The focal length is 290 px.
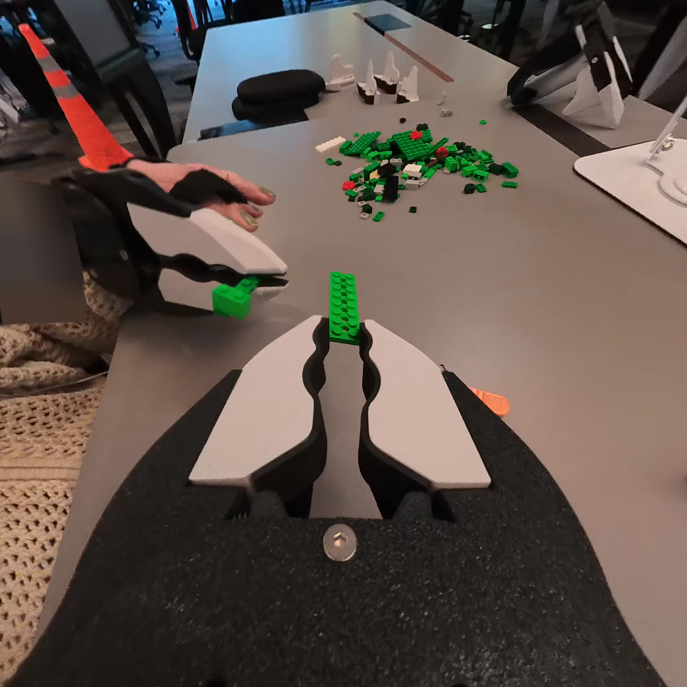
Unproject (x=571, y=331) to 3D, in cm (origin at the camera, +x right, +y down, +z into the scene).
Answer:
(18.5, -1.0, 23.4)

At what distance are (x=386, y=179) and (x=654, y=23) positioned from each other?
507.8cm

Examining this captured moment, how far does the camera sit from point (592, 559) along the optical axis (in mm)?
51

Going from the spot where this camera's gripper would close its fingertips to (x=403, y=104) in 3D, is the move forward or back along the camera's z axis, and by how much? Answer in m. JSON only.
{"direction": "forward", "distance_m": 0.368}

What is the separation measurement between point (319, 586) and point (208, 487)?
31 millimetres

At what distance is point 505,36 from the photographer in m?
2.341

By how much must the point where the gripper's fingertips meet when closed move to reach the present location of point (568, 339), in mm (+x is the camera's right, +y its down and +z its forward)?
(180, 6, 88)

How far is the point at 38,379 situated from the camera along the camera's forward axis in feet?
0.834

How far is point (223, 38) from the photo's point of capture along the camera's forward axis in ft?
3.468

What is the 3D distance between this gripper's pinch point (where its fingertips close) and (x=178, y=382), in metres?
0.171

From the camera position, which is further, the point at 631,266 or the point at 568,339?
the point at 631,266

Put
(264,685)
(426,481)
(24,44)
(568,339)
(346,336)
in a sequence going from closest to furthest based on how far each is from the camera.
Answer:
(264,685), (426,481), (346,336), (568,339), (24,44)

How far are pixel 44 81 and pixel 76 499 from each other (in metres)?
4.255

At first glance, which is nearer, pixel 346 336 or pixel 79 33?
pixel 346 336

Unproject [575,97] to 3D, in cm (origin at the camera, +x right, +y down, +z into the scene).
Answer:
(33.5, -35.5, 41.6)

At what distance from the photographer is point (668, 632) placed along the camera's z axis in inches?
5.45

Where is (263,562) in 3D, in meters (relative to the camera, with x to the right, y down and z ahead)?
(-0.013, 0.035, 0.047)

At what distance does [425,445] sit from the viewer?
0.070 metres

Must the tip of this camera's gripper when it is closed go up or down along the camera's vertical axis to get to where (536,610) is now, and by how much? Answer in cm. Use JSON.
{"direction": "down", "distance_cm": 4.9}

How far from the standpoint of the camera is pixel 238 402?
0.082 m

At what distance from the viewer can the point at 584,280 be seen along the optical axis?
263mm

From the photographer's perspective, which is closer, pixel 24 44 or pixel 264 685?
pixel 264 685

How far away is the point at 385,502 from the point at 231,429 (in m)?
0.139

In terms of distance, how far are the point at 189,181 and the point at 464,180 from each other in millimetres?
332

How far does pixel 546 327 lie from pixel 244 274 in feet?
0.781

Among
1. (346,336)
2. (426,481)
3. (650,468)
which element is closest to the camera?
(426,481)

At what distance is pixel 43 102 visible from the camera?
2629 mm
